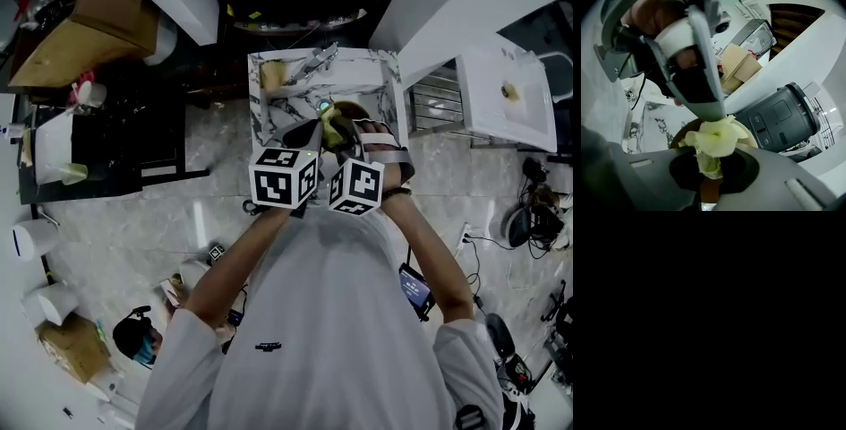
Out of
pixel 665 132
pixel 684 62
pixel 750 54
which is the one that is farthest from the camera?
pixel 750 54

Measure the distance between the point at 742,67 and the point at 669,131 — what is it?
2.540 feet

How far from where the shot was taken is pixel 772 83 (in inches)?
24.68

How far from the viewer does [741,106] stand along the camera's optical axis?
37.98 inches

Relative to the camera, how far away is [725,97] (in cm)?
129.4

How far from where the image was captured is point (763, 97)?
84.8cm

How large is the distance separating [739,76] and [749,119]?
18.25 inches

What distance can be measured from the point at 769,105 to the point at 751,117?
0.21 m

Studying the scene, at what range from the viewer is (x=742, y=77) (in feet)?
2.21

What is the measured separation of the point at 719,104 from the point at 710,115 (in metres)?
0.02

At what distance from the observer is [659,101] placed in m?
0.25

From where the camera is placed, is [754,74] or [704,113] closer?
[704,113]

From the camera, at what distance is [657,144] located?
275 millimetres

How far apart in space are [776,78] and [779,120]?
45.3cm

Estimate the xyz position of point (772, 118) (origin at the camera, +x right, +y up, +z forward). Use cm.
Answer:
(52.0, -11.3, 50.2)

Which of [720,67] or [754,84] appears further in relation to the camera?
[720,67]

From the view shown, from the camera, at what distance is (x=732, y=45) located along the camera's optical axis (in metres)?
0.71

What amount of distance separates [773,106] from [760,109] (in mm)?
128

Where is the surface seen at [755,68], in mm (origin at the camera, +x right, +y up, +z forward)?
(417, 377, 600)

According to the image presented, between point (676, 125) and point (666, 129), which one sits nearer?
point (666, 129)

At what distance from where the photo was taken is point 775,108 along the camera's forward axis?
0.50m

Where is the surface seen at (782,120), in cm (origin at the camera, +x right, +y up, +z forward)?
(56.9, -12.4, 43.5)

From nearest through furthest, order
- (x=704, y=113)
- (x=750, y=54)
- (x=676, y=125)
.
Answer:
(x=704, y=113) → (x=676, y=125) → (x=750, y=54)
